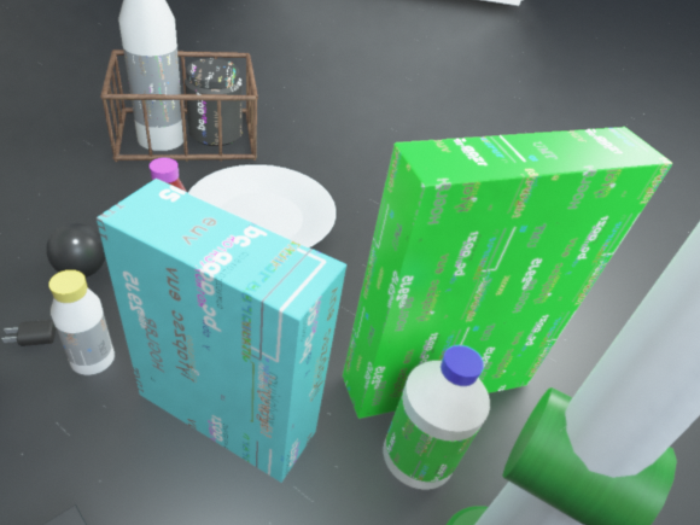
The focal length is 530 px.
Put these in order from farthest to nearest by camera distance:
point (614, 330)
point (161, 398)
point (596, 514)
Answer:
point (614, 330), point (161, 398), point (596, 514)

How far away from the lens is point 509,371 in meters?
0.561

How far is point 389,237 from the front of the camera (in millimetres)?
411

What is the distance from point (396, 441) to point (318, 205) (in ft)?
1.288

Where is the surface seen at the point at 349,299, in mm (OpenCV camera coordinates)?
(-2, 47, 656)

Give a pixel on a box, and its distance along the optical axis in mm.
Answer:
[490,251], 416 mm

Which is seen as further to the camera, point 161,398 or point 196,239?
point 161,398

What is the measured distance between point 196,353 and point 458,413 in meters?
0.211

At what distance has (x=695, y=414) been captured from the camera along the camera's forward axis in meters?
0.261

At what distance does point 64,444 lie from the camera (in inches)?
18.22

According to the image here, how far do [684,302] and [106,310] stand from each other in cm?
54.8

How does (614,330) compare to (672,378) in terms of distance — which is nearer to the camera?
(672,378)

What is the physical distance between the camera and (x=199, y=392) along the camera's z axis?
1.461 feet

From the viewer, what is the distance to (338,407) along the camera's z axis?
0.539 metres

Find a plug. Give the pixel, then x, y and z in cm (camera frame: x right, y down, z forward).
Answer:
(33, 333), at (-33.3, 7.5, 52.9)

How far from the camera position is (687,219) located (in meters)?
0.897

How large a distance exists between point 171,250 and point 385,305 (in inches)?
6.87

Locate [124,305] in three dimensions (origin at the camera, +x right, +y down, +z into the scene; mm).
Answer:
(-185, 36, 421)

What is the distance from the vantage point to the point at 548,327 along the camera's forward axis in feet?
1.717

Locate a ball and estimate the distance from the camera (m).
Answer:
[75,249], 0.576 m
